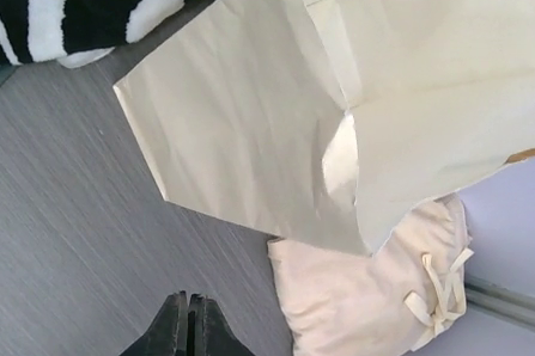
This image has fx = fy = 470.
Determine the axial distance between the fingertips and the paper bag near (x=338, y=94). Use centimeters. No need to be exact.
7 centimeters

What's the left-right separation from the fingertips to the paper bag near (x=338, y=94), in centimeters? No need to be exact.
5 centimeters right

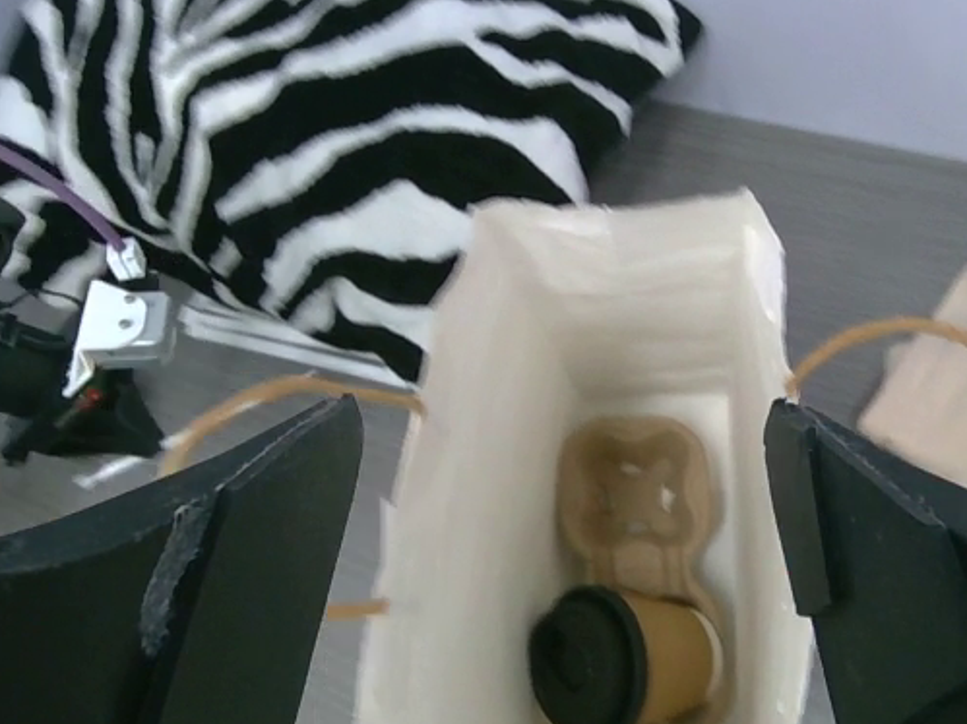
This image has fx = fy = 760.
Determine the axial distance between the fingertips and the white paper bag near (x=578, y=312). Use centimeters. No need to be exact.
19 centimeters

